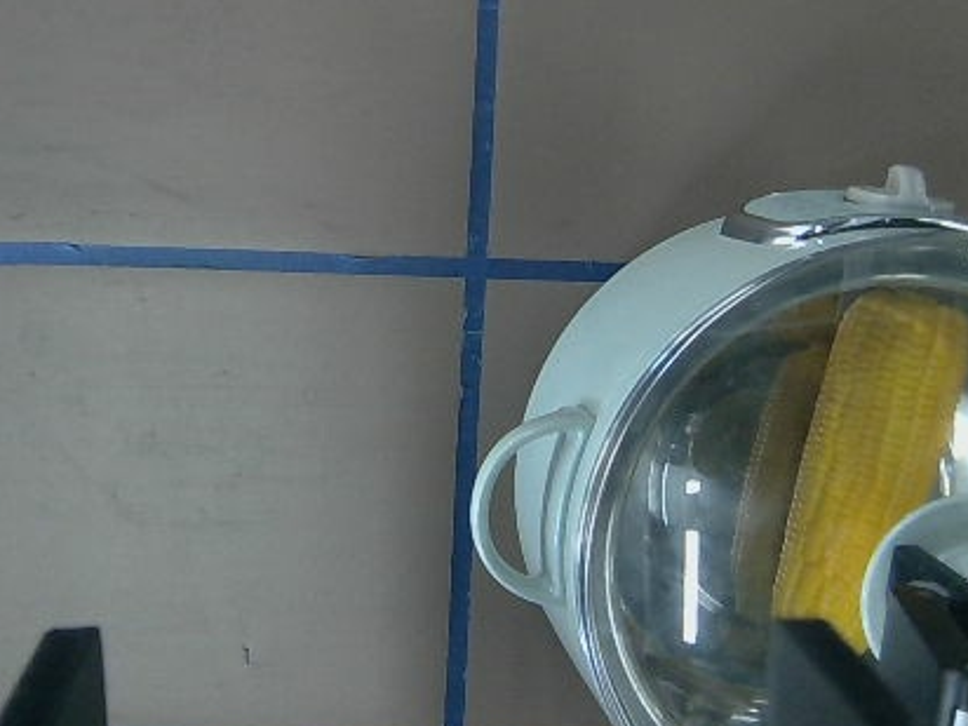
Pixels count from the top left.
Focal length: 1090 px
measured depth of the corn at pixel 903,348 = 42.7 cm.
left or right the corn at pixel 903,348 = Right.
